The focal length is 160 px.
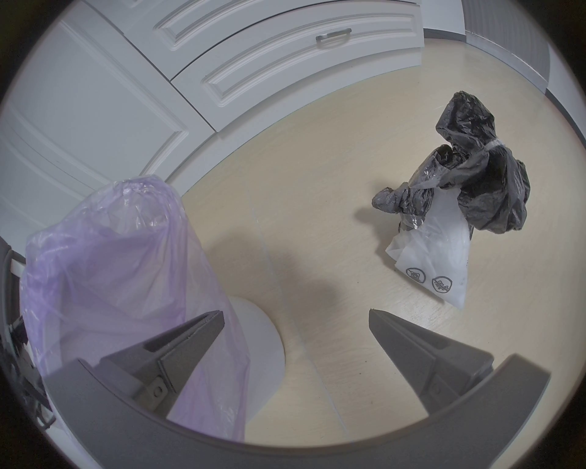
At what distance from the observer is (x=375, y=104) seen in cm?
29.5

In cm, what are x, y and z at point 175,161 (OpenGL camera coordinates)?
(-33.3, 21.0, -36.0)

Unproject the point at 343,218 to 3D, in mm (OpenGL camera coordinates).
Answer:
(79, 26, -239)

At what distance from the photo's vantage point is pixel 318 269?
228mm

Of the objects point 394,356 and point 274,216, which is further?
point 274,216

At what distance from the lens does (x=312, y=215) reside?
0.261m

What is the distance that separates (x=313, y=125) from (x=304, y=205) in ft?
0.747

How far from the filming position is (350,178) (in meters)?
0.257

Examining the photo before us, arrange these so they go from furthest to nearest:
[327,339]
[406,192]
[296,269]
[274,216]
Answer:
[274,216], [296,269], [327,339], [406,192]

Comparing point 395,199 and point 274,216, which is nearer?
point 395,199

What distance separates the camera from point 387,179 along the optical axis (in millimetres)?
230

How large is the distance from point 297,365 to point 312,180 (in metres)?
0.305

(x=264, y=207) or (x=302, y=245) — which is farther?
(x=264, y=207)

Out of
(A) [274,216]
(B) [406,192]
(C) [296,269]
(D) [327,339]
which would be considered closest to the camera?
(B) [406,192]

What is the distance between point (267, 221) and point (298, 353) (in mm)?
224

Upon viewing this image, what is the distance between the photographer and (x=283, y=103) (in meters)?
0.360

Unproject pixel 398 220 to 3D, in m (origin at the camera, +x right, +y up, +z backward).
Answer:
(0.155, 0.022, -0.205)

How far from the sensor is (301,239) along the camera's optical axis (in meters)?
0.255

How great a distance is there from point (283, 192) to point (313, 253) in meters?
0.138

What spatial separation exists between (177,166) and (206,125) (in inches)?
5.86

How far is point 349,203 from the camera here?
243 millimetres

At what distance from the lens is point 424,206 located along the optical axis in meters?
0.119

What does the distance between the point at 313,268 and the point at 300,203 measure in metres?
0.116
